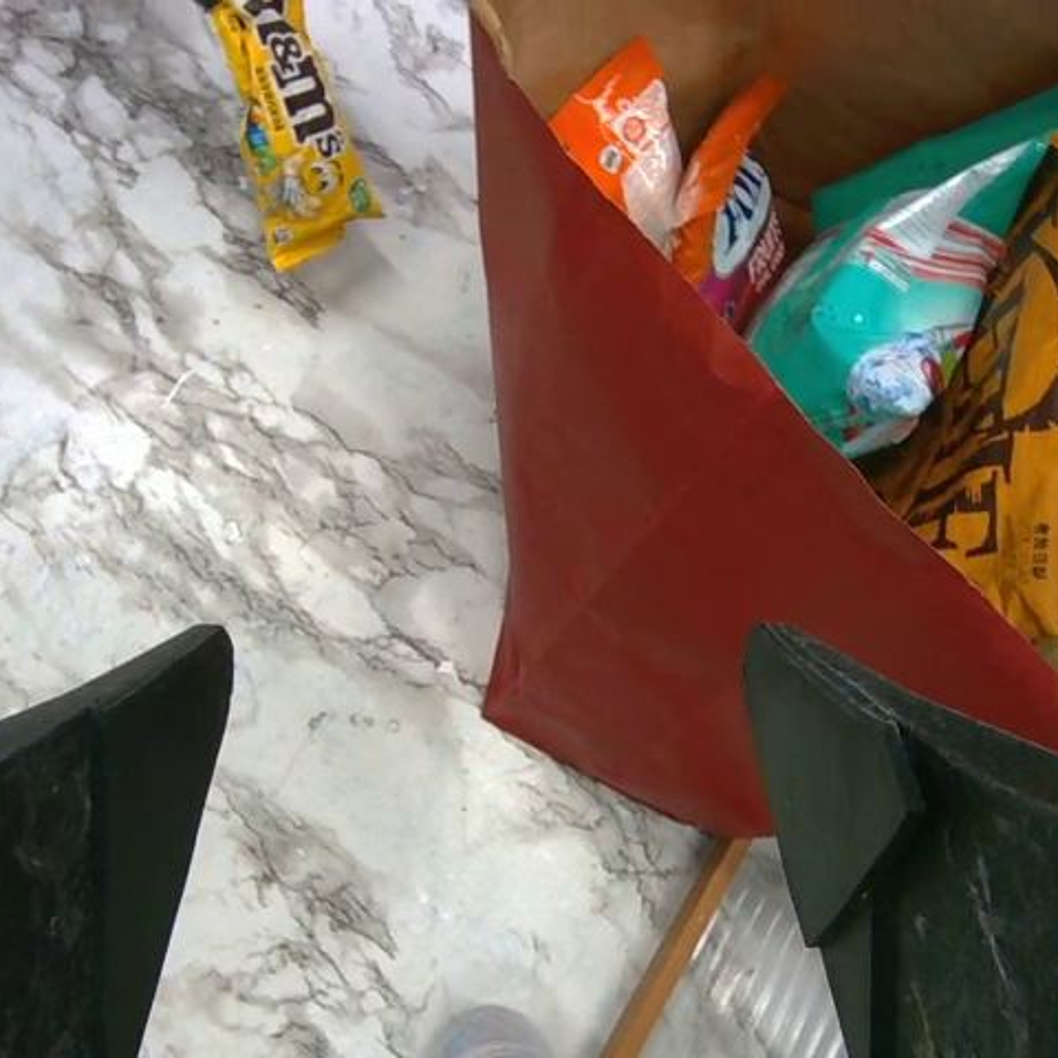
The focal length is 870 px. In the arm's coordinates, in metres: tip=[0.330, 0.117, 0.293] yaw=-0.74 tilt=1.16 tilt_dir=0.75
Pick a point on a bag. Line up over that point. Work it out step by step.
Bag: at (682, 512)
Spot straight below the gripper: (396, 725)
Offset right in the picture ≈ 0.067 m
Offset up in the picture ≈ 0.047 m
Picture right, in the arm's axes = (cos(yaw), sin(yaw)) = (cos(-0.74), sin(-0.74)) = (0.738, -0.674)
Picture up, in the arm's axes = (-sin(yaw), cos(yaw)) = (0.674, 0.738)
Move = offset right × picture right + offset up × picture up = 0.067 × (0.738, -0.674) + 0.047 × (0.674, 0.738) = (0.081, -0.010) m
New position = tip + move = (0.330, 0.117) + (0.081, -0.010) = (0.411, 0.107) m
Distance to move = √(0.081² + (-0.010)²) = 0.082 m
Lined up before the move (within 0.02 m)? 0.082 ≥ 0.02, so no
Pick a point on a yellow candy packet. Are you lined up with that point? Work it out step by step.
Yellow candy packet: at (298, 155)
Spot straight below the gripper: (396, 725)
Offset right in the picture ≈ -0.054 m
Offset up in the picture ≈ 0.239 m
Picture right, in the arm's axes = (cos(yaw), sin(yaw)) = (cos(-0.74), sin(-0.74)) = (0.738, -0.674)
Picture up, in the arm's axes = (-sin(yaw), cos(yaw)) = (0.674, 0.738)
Move = offset right × picture right + offset up × picture up = -0.054 × (0.738, -0.674) + 0.239 × (0.674, 0.738) = (0.121, 0.213) m
New position = tip + move = (0.330, 0.117) + (0.121, 0.213) = (0.451, 0.330) m
Distance to move = √(0.121² + 0.213²) = 0.245 m
Lined up (within 0.02 m)? 0.245 ≥ 0.02, so no
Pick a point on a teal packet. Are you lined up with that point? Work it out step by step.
Teal packet: at (862, 331)
Spot straight below the gripper: (396, 725)
Offset right in the picture ≈ 0.141 m
Offset up in the picture ≈ 0.117 m
Picture right, in the arm's axes = (cos(yaw), sin(yaw)) = (cos(-0.74), sin(-0.74)) = (0.738, -0.674)
Picture up, in the arm's axes = (-sin(yaw), cos(yaw)) = (0.674, 0.738)
Move = offset right × picture right + offset up × picture up = 0.141 × (0.738, -0.674) + 0.117 × (0.674, 0.738) = (0.183, -0.009) m
New position = tip + move = (0.330, 0.117) + (0.183, -0.009) = (0.513, 0.108) m
Distance to move = √(0.183² + (-0.009)²) = 0.183 m
Lined up (within 0.02 m)? 0.183 ≥ 0.02, so no
